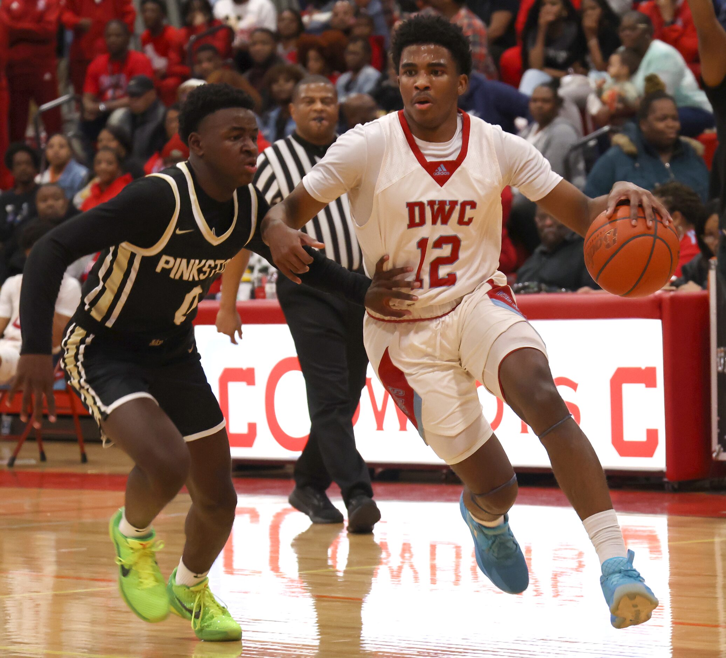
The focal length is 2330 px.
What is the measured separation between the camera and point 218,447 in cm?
795

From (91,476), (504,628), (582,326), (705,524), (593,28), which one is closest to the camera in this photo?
(504,628)

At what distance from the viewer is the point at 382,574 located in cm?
964

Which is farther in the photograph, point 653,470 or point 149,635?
point 653,470

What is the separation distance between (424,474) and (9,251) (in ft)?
26.6

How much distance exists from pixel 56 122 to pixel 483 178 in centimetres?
2162

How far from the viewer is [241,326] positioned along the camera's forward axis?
14.4m

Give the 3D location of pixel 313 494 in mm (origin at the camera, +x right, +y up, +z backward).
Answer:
(-272, -918, -12898)

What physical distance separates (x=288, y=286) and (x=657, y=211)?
5.08 m

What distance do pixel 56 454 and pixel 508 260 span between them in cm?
438

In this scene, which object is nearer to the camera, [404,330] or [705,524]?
[404,330]

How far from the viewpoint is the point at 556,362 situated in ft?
46.8

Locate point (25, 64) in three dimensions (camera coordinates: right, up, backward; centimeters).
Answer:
(-408, 320, -2816)

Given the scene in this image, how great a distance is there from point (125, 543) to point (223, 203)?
119cm

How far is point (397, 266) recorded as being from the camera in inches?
314

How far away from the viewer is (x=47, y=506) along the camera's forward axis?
46.5ft

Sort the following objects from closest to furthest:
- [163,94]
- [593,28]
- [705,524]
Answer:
[705,524]
[593,28]
[163,94]

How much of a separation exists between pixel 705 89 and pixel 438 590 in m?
2.31

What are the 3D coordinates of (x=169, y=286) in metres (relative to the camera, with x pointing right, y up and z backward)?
(-0.65, 0.14, -7.77)

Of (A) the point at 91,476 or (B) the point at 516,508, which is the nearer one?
(B) the point at 516,508

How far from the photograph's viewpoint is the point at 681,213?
609 inches

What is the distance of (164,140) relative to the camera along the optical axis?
25297mm

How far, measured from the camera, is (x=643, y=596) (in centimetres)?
621
